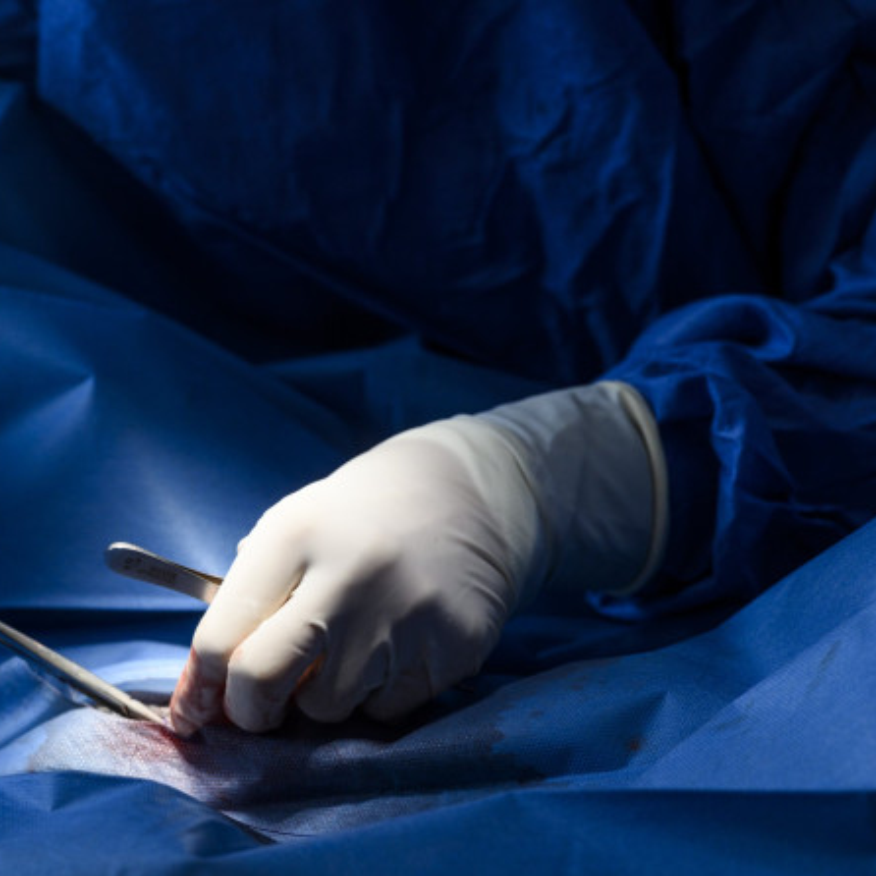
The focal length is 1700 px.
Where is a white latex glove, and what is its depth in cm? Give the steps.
Pixel: (427, 558)
Edges: (171, 704), (655, 437)
Span in pixels = √((655 − 171)² + (704 − 437)²) = 553 px
Actual span ≈ 19.7 cm
Distance from the camera = focal length × actual span ÷ span in pixels = 1700 × 19.7 ÷ 553 = 60.6 cm
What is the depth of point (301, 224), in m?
0.727
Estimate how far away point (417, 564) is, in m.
0.598
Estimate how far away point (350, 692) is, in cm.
58.5
